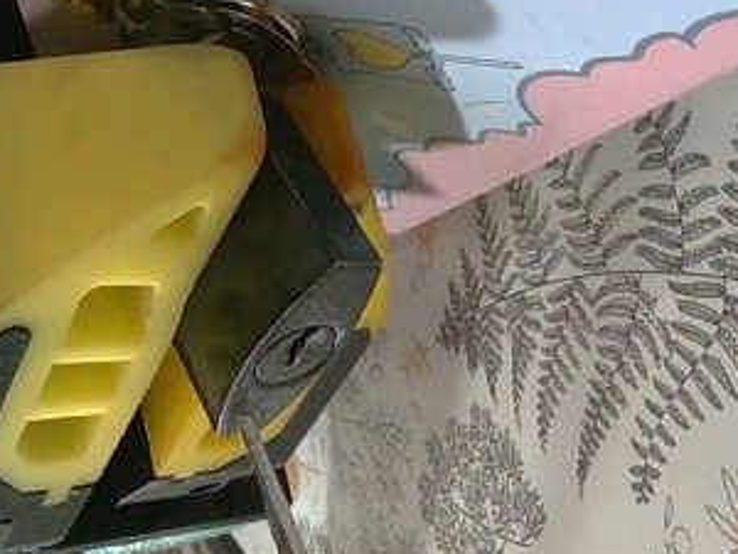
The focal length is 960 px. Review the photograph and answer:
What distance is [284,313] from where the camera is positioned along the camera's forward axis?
0.105 m

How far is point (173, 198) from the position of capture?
103 mm

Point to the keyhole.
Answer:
(293, 353)

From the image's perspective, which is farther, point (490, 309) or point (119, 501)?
point (490, 309)

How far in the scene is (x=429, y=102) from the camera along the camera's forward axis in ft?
0.389

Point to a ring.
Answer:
(259, 16)

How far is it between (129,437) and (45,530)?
0.70 inches

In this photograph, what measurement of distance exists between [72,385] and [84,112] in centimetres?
3.4

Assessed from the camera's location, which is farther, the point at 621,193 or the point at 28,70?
the point at 621,193

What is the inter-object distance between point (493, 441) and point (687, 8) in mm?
193

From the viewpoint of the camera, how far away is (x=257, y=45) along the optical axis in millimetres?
113

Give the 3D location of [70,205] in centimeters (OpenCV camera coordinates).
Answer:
(-3.3, -0.8, 10.4)

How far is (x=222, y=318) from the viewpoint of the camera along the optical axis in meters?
0.112

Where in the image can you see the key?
(291, 530)

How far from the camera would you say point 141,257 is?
0.106 meters

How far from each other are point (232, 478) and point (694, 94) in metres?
0.114

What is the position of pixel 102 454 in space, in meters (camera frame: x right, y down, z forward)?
(-0.036, 0.024, 0.129)

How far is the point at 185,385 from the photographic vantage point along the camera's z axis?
133 millimetres

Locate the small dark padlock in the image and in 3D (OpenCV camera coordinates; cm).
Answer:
[269,289], at (-1.1, 0.1, 10.7)

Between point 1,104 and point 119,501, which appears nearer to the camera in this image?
point 1,104

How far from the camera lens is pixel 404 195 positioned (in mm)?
161
